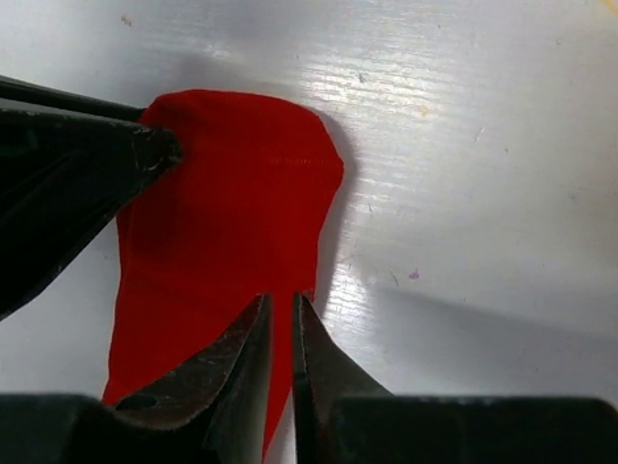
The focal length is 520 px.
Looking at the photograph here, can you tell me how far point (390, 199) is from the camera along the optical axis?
173mm

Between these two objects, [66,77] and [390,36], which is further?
[66,77]

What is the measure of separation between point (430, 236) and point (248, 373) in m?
0.09

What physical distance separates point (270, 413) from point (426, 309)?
2.91 inches

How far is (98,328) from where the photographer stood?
0.23 metres

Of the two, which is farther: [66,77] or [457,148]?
[66,77]

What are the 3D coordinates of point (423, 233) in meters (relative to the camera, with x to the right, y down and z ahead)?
(0.037, 0.001, 0.171)

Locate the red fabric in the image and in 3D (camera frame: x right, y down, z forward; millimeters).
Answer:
[224,208], at (-30, -8, 186)

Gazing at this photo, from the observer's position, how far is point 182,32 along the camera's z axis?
0.632 feet

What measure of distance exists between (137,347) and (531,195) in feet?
0.52

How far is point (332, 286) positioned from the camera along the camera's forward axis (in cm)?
18.5

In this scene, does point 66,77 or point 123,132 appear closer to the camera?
point 123,132

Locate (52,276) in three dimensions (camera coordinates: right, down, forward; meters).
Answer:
(-0.078, 0.013, 0.154)

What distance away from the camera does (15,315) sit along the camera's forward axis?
9.82 inches

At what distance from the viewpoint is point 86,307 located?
9.08 inches

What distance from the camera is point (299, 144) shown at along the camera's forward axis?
0.17 meters

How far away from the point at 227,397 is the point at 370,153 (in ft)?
0.36

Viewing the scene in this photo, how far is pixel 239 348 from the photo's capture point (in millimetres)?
102
